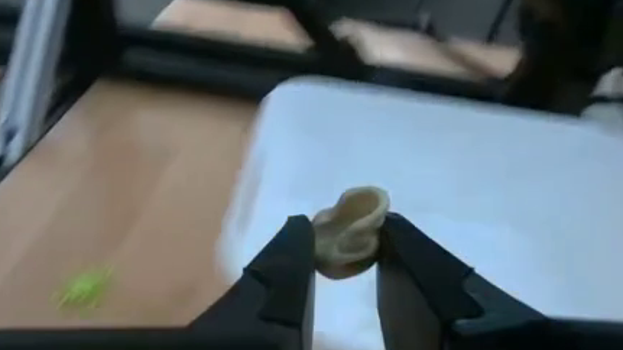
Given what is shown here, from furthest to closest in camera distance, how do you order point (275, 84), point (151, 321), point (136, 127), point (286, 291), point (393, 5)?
point (393, 5) → point (275, 84) → point (136, 127) → point (151, 321) → point (286, 291)

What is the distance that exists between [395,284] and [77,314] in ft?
0.629

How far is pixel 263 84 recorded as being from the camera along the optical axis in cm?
35.8

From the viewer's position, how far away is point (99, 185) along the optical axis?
0.281 m

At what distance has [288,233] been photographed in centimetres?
9.4

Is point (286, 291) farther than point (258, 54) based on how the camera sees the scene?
No

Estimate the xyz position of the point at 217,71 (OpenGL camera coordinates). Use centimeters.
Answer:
(-7.4, 8.1, -36.1)

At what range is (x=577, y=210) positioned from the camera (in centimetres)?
24.5

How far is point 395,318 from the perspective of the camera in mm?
83

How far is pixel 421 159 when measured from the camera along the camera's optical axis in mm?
234

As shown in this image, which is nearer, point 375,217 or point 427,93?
point 375,217

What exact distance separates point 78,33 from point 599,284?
369mm

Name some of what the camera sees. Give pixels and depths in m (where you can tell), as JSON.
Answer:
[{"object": "small tan trinket", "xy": [353, 246], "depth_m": 0.101}, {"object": "white tray", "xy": [477, 224]}]

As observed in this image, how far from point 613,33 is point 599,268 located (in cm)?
15.2

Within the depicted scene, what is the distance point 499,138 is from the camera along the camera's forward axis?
24.0cm

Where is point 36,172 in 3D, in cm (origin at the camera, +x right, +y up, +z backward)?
(-17.1, 0.1, -28.2)

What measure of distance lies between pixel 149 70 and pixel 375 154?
0.712 feet

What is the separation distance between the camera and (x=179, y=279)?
0.241m
